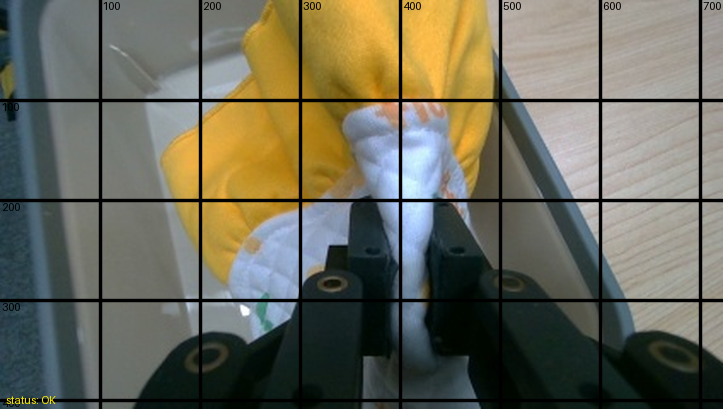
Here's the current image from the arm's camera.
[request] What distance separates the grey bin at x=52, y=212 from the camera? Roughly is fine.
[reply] 144 millimetres
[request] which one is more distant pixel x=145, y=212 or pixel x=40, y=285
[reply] pixel x=145, y=212
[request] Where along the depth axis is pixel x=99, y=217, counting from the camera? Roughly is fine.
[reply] 168 millimetres
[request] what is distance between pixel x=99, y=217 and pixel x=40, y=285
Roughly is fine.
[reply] 44 millimetres
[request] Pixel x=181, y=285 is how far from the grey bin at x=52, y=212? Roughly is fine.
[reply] 86 millimetres
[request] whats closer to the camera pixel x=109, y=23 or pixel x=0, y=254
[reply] pixel x=109, y=23
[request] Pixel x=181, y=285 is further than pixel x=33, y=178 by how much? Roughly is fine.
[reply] 72 millimetres
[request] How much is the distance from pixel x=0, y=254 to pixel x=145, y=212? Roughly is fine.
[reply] 952 millimetres
